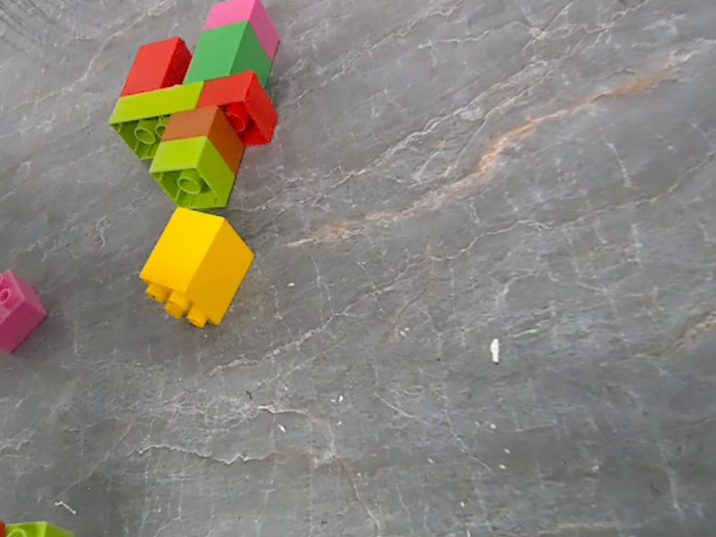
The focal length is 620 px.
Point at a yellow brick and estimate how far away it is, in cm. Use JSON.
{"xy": [197, 263], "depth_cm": 28.2}
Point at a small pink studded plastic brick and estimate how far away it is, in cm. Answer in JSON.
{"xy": [6, 313], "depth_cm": 35.3}
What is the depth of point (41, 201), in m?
0.422
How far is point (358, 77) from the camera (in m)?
0.334
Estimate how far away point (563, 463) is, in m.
0.208
